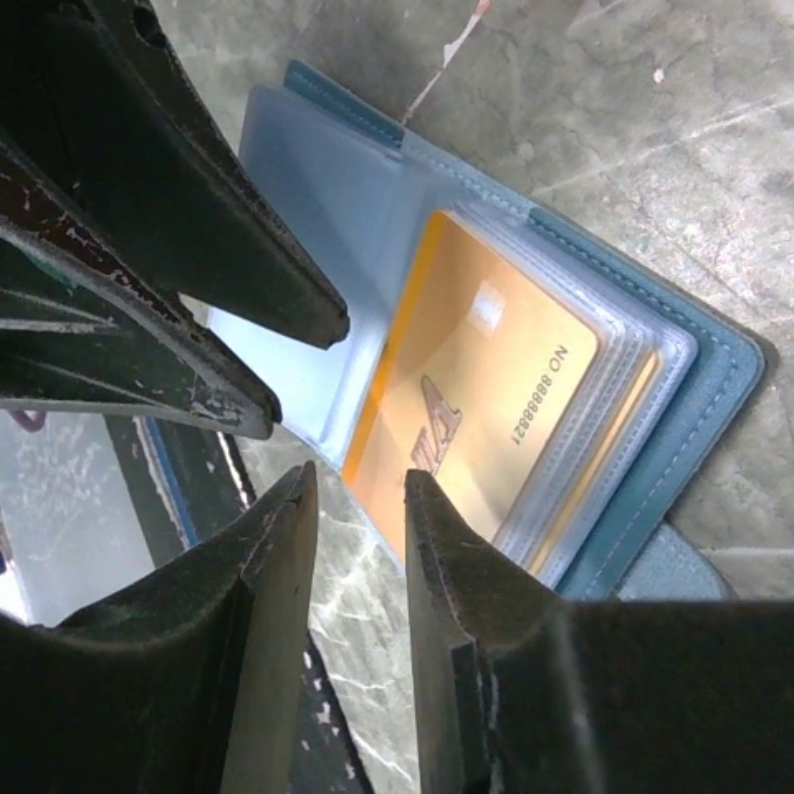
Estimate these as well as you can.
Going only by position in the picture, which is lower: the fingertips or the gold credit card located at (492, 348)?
The fingertips.
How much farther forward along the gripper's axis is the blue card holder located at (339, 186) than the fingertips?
~0.084 meters.
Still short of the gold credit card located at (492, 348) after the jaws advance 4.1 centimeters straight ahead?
No.
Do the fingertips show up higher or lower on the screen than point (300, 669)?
Higher.
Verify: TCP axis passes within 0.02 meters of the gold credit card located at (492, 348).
No.
